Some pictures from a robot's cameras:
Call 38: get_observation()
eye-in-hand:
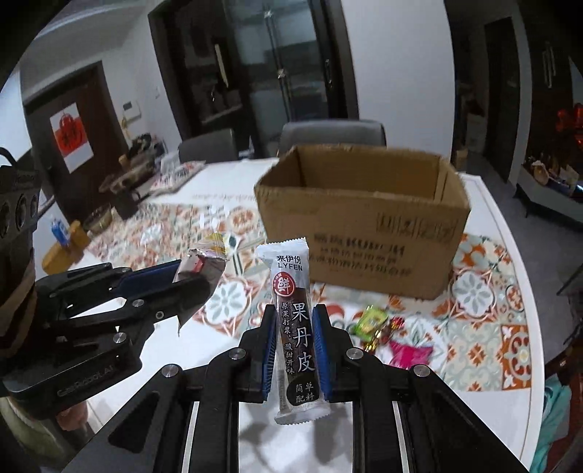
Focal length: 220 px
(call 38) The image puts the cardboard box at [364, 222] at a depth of 21.4 centimetres.
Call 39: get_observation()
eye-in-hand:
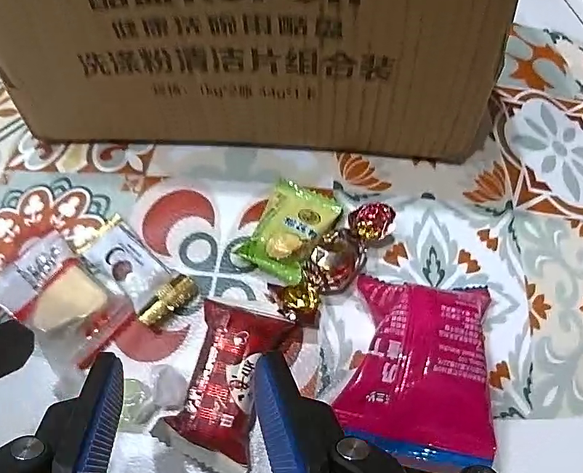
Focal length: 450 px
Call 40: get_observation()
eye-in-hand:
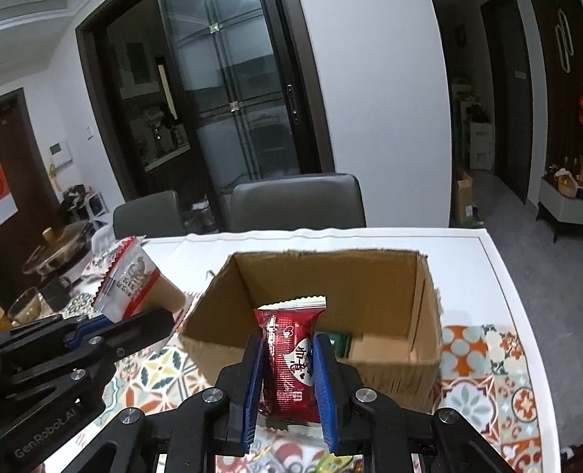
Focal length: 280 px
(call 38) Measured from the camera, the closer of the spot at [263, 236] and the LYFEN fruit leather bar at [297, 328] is the LYFEN fruit leather bar at [297, 328].
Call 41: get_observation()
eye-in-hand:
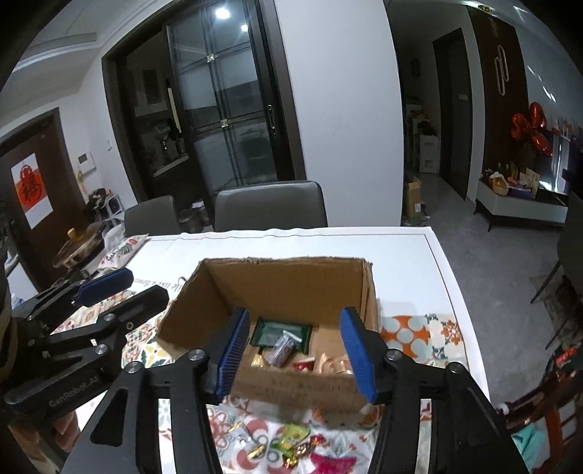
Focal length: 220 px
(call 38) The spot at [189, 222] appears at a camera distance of 53.0 centimetres.
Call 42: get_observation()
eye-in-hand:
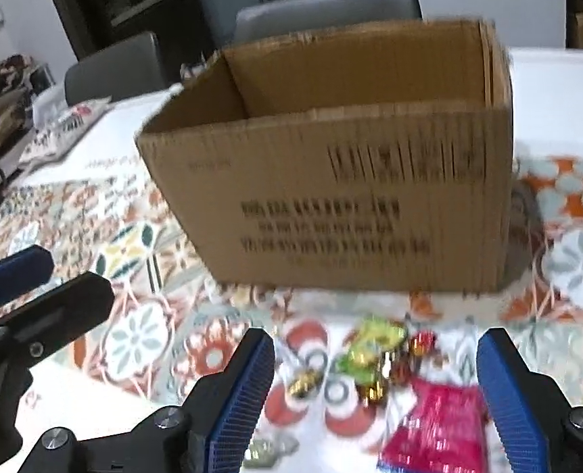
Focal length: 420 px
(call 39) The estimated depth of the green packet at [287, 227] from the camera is 18.0 centimetres.
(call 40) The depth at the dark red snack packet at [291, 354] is 10.7 centimetres.
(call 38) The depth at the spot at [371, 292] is 29.6 centimetres.
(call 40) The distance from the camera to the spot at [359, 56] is 104.3 centimetres.
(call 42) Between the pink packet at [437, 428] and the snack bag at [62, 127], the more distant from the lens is the snack bag.
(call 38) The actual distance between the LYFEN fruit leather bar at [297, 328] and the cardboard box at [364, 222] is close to 14.7 centimetres.
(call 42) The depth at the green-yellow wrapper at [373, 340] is 26.6 centimetres.
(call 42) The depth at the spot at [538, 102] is 41.7 centimetres.
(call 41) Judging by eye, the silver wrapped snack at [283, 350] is 30.9 centimetres from the camera.
